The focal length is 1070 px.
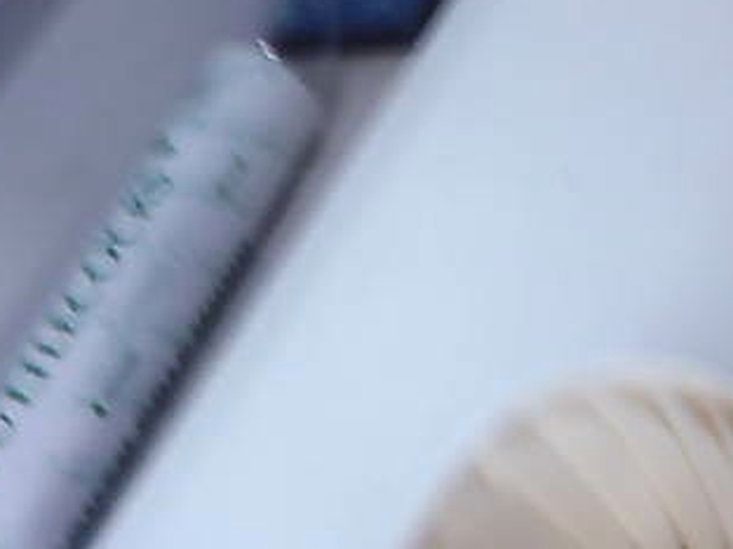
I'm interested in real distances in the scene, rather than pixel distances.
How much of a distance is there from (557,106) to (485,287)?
0.078m

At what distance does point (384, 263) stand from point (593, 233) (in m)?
0.087

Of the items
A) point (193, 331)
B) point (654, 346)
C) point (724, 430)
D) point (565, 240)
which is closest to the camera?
point (724, 430)

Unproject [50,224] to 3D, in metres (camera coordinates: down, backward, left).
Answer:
(-0.027, -0.597, 0.173)

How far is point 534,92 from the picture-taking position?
39.4 cm

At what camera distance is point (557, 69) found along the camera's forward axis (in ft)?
1.290

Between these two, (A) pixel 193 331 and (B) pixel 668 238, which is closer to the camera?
(B) pixel 668 238

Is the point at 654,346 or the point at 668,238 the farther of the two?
the point at 668,238

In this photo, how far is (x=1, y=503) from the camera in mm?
465

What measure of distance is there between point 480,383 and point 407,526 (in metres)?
0.049

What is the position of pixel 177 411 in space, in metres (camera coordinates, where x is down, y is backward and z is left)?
(0.067, -0.518, 0.092)

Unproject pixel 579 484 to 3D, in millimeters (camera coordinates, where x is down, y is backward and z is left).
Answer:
(32, -162, -33)

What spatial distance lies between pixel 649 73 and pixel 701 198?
67mm

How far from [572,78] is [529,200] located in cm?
5.5

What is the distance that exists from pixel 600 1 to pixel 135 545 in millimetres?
261

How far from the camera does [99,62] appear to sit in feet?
2.000

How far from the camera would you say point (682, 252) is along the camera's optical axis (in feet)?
0.986

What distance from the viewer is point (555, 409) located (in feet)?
0.557

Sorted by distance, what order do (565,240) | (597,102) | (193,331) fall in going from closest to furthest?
(565,240) → (597,102) → (193,331)

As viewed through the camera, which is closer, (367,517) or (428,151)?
(367,517)

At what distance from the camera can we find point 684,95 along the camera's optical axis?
1.120 ft

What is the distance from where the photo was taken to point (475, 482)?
6.75 inches

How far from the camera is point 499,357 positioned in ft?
1.052
